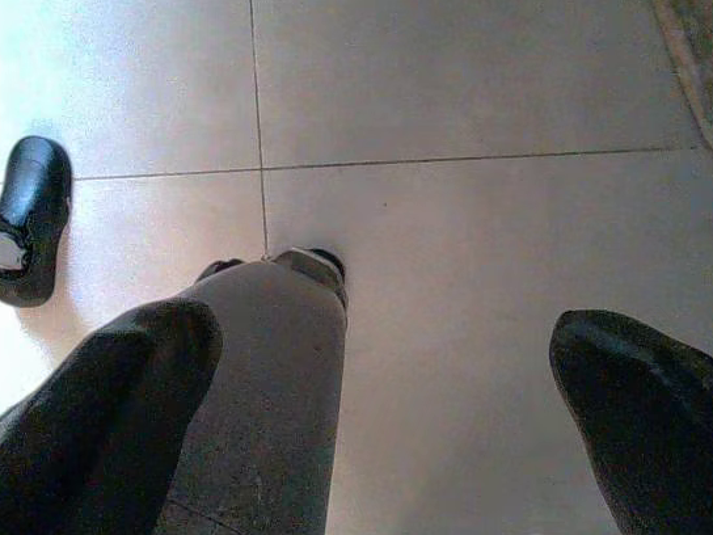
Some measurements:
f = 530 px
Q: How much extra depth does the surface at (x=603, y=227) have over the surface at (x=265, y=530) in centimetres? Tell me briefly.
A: by 52.1 cm
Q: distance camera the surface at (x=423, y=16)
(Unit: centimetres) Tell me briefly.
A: It's 57.8 cm away.
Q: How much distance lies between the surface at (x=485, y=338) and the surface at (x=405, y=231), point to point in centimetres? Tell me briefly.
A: Looks like 15.9 cm.
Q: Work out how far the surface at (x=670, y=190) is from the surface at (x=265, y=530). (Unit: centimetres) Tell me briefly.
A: Close to 66.3 cm.
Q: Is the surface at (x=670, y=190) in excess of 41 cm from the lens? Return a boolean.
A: True
